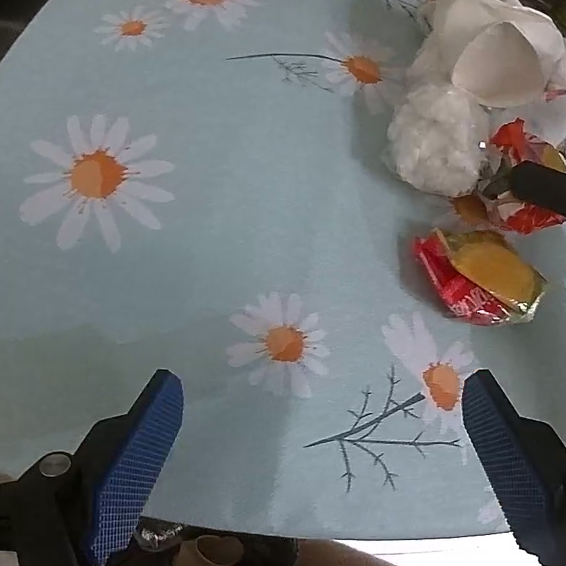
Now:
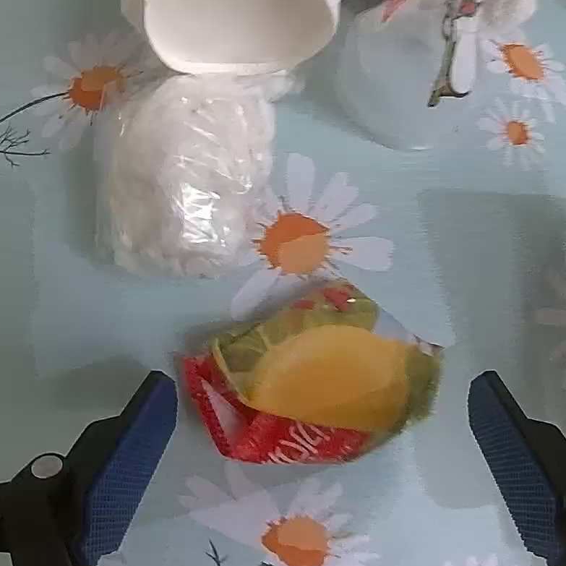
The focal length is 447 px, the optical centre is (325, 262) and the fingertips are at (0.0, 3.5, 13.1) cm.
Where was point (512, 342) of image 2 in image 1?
out of view
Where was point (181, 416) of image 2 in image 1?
[397, 274]
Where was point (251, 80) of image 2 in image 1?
[478, 109]
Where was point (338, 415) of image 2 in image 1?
[499, 290]
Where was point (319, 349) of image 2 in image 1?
[493, 254]
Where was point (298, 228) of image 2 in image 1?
[473, 201]
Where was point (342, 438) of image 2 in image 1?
[497, 306]
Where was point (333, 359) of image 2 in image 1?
[500, 261]
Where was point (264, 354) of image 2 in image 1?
[463, 246]
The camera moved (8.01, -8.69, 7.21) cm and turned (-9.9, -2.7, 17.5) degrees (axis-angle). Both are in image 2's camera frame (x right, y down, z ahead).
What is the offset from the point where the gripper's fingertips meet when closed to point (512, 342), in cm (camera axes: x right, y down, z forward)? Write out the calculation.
Same point in image 1: out of view, so can't triangulate
Estimated depth ≈ 15.7 cm
Right of the camera ≈ 7.1 cm
Down from the camera ≈ 3.0 cm
Offset = (right, down, depth) - fingertips = (7.1, 3.0, 15.7) - (0.0, 3.5, 13.1) = (7.1, -0.5, 2.6) cm
Between the fingers? no
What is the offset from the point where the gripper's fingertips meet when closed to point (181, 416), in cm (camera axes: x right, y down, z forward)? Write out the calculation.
Same point in image 1: (397, 274)
Lens distortion: large, but it mostly cancels out here
With the camera's turn undone = (397, 274) rotated by (9.9, 2.7, -17.5) degrees = (408, 171)
Parallax in y = 171 - 416 = -245 px
Pixels from centre = 171 - 262 = -91 px
Depth = (focal length * move down - pixels from centre * move ahead) / parallax = (447 * (-8.69) - (-91) * 7.21) / (-245) = (-3884.43 - (-656.11)) / (-245) = -3228.32 / (-245) = 13.2 cm
Right of the camera ≈ -4.6 cm
Down from the camera ≈ 4.9 cm
Offset = (right, down, depth) - fingertips = (-4.6, 4.9, 13.2) - (0.0, 3.5, 13.1) = (-4.6, 1.4, 0.1) cm
Between the fingers? maybe
